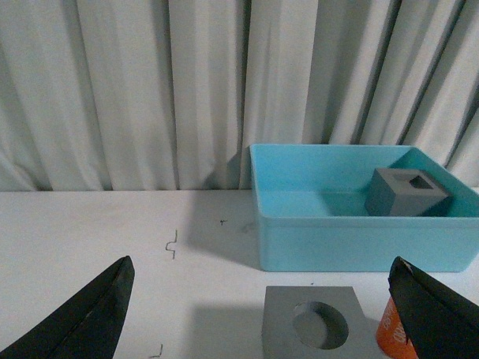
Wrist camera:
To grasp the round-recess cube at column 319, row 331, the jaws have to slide right.
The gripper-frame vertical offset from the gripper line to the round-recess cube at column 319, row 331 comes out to 0.190 m down.
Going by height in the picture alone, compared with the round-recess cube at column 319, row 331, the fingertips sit higher.
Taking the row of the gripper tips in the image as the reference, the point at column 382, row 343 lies below it.
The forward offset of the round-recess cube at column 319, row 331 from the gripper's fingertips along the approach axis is 0.113 m.
